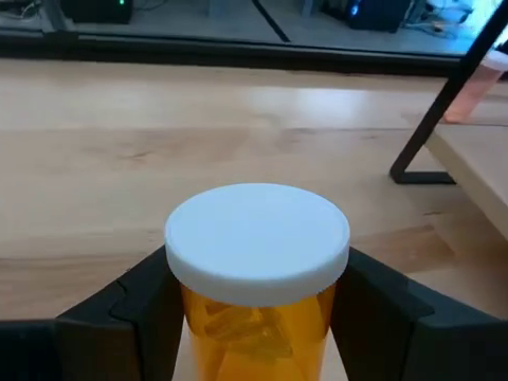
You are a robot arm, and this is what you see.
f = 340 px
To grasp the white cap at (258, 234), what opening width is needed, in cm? Looks like 4.3 cm.
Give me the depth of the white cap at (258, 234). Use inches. Around 3.2 in.
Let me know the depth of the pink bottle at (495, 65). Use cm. Around 26.7 cm.
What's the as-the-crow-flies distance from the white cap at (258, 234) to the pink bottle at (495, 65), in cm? My estimate is 30.2 cm.
